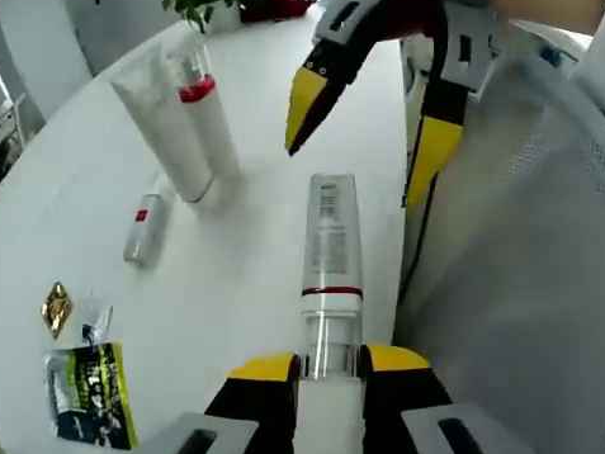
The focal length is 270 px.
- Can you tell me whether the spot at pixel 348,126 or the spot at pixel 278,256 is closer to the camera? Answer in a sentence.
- It looks like the spot at pixel 278,256 is nearer.
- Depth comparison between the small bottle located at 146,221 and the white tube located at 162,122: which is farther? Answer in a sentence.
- I'd go with the small bottle.
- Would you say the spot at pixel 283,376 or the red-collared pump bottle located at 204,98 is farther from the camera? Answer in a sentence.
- That's the red-collared pump bottle located at 204,98.
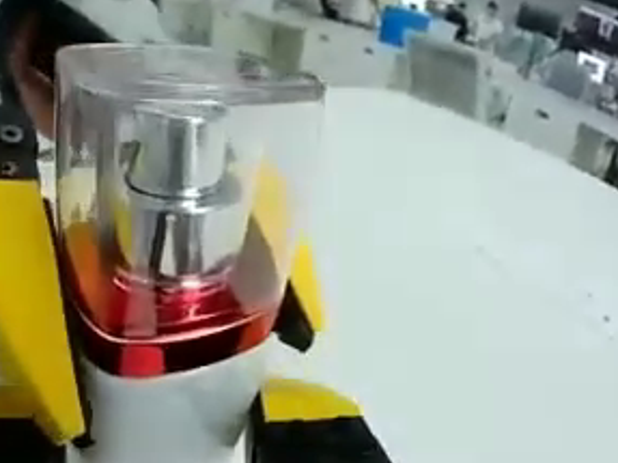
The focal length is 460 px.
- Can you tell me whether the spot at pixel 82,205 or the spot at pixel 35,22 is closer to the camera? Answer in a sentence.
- It looks like the spot at pixel 82,205 is nearer.
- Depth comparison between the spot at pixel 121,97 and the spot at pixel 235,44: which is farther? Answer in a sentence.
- I'd go with the spot at pixel 235,44.
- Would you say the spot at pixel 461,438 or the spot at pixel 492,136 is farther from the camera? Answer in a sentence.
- That's the spot at pixel 492,136.
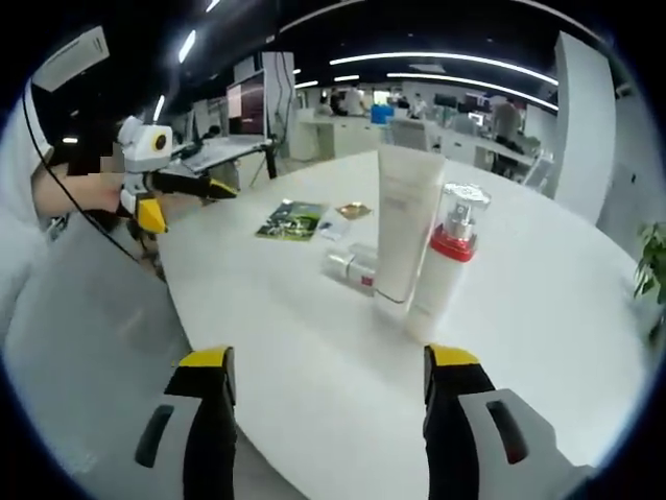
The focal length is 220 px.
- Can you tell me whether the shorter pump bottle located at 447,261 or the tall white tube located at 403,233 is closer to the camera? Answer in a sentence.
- It looks like the shorter pump bottle is nearer.
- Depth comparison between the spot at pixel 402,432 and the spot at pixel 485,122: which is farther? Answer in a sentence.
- I'd go with the spot at pixel 485,122.
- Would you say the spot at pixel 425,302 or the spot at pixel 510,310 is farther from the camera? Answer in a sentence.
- That's the spot at pixel 510,310.
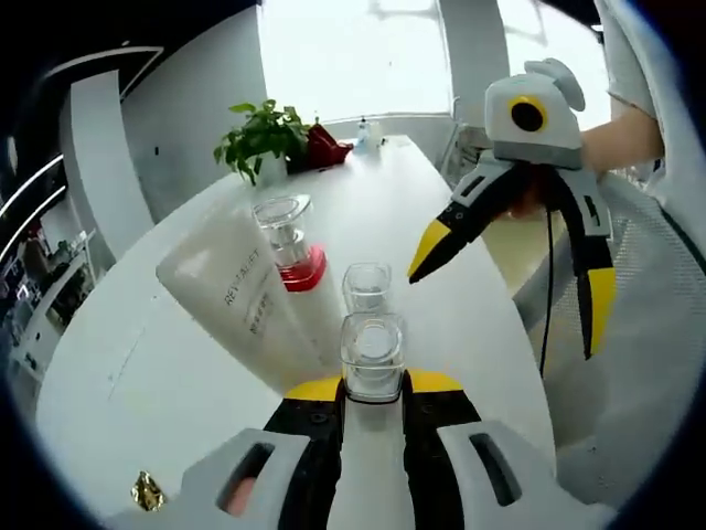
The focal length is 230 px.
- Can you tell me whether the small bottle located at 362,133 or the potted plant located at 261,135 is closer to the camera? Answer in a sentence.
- It looks like the potted plant is nearer.
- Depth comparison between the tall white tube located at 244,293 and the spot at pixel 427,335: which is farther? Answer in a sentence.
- I'd go with the spot at pixel 427,335.
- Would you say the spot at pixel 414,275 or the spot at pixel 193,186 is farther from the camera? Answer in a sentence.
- That's the spot at pixel 193,186.
